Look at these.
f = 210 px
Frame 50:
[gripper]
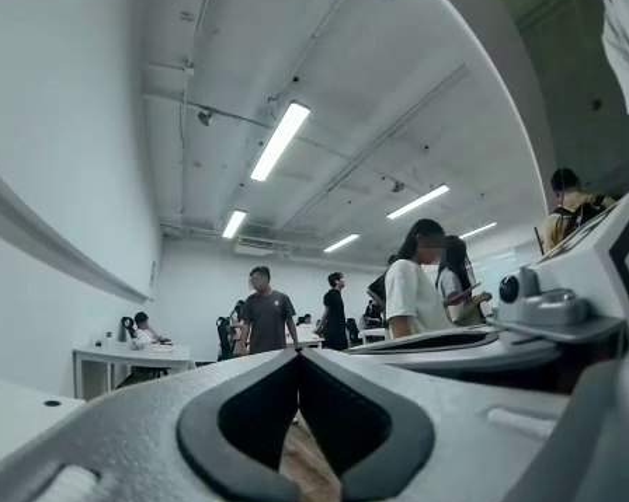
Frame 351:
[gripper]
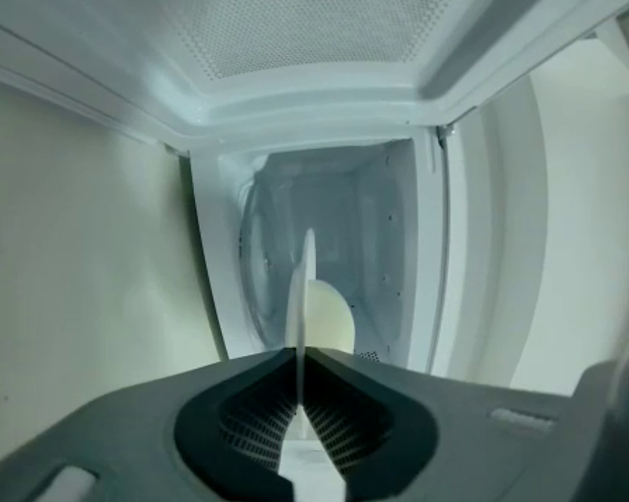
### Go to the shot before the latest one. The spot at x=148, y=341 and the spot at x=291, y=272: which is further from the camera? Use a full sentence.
In terms of distance to the camera, between the spot at x=148, y=341 and the spot at x=291, y=272 the larger belongs to the spot at x=291, y=272.

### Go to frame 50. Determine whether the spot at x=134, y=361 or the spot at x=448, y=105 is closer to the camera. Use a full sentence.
In the depth comparison of the spot at x=134, y=361 and the spot at x=448, y=105, the closer one is the spot at x=134, y=361.

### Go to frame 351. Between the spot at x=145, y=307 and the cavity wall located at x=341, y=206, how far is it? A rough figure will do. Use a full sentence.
The Euclidean distance from the cavity wall located at x=341, y=206 to the spot at x=145, y=307 measures 0.4m.

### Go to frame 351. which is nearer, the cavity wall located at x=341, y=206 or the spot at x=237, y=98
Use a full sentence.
From the camera's viewpoint, the closer of the cavity wall located at x=341, y=206 and the spot at x=237, y=98 is the spot at x=237, y=98.

